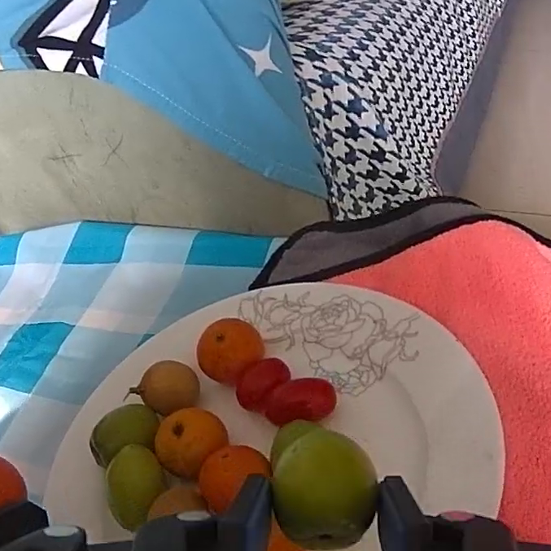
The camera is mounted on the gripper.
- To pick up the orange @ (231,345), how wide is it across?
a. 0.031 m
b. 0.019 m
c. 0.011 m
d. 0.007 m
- a.
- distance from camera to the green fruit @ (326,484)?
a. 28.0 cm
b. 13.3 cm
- b.
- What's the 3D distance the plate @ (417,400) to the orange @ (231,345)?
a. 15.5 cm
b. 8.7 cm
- b.
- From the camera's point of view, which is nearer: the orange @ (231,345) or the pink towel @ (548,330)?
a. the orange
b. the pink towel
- b.
